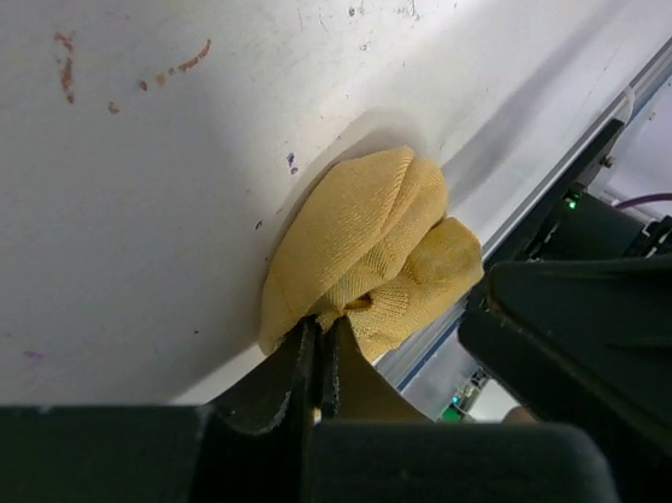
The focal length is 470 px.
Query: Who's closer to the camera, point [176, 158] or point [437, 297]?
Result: point [176, 158]
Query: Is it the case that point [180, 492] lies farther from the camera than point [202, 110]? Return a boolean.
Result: false
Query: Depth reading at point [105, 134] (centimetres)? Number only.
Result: 7.0
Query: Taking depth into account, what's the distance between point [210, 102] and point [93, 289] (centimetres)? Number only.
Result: 3.9
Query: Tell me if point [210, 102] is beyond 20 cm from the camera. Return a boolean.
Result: false
